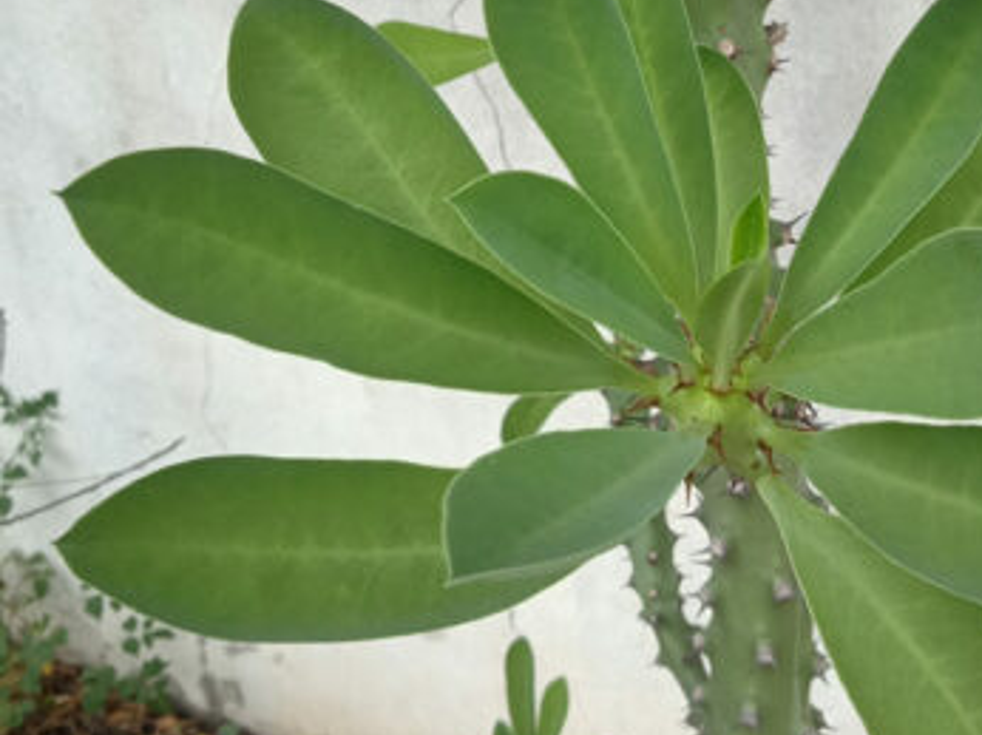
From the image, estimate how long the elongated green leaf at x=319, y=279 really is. 12 centimeters
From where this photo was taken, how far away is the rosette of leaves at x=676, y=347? 52 centimeters
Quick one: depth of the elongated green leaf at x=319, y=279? 51 centimeters
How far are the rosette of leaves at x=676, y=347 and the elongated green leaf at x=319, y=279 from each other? 8 centimeters
